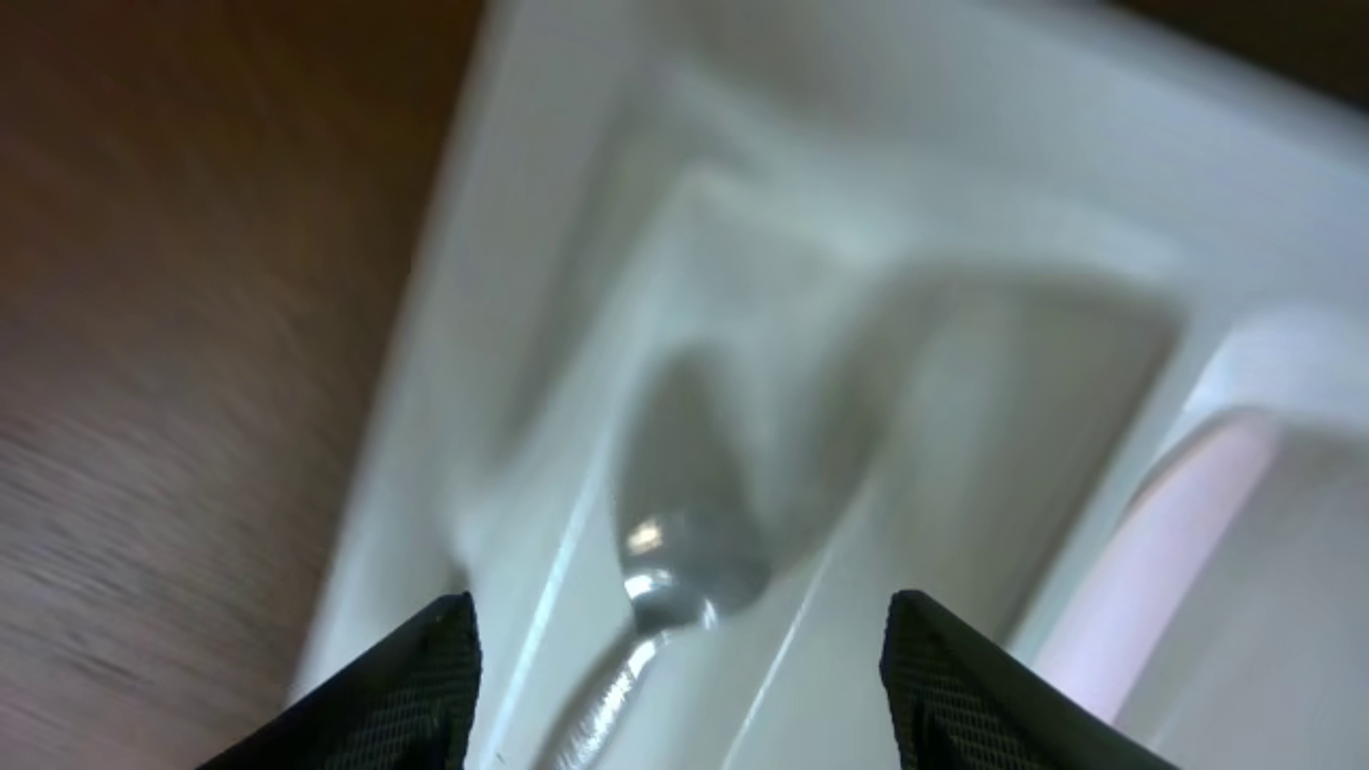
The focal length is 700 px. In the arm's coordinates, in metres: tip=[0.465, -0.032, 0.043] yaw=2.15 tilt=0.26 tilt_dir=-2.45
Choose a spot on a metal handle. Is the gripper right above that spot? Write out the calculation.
Metal handle: pixel (591, 715)
Where the gripper would land: (690, 500)
Offset right in the picture ≈ -0.022 m
Offset up in the picture ≈ -0.054 m
Picture right, in the arm's axes = (cos(yaw), sin(yaw)) = (cos(2.15), sin(2.15)) = (-0.547, 0.837)
Picture up, in the arm's axes = (-sin(yaw), cos(yaw)) = (-0.837, -0.547)
Move = offset right × picture right + offset up × picture up = -0.022 × (-0.547, 0.837) + (-0.054) × (-0.837, -0.547) = (0.057, 0.011) m
Target = tip + move = (0.465, -0.032) + (0.057, 0.011) = (0.522, -0.021) m
Length of the move = √(0.057² + 0.011²) = 0.058 m
Lined up (within 0.02 m)? 0.058 ≥ 0.02, so no
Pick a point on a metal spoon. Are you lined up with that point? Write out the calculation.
Metal spoon: pixel (691, 546)
Where the gripper would land: (690, 500)
Offset right in the picture ≈ 0.001 m
Offset up in the picture ≈ -0.010 m
Picture right, in the arm's axes = (cos(yaw), sin(yaw)) = (cos(2.15), sin(2.15)) = (-0.547, 0.837)
Picture up, in the arm's axes = (-sin(yaw), cos(yaw)) = (-0.837, -0.547)
Move = offset right × picture right + offset up × picture up = 0.001 × (-0.547, 0.837) + (-0.010) × (-0.837, -0.547) = (0.008, 0.006) m
Target = tip + move = (0.465, -0.032) + (0.008, 0.006) = (0.473, -0.026) m
Length of the move = √(0.008² + 0.006²) = 0.010 m
Lined up (within 0.02 m)? 0.010 < 0.02, so yes
